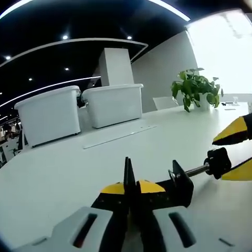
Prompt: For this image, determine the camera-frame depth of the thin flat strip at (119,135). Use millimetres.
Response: 419 millimetres

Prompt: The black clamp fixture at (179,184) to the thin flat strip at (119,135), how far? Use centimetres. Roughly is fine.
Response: 34 centimetres

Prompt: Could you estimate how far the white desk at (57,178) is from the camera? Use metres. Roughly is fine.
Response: 0.17 metres

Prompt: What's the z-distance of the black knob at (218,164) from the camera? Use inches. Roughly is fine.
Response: 3 inches

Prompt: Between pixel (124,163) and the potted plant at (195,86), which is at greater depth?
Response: The potted plant at (195,86)

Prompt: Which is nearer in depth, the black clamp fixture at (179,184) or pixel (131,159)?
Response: The black clamp fixture at (179,184)

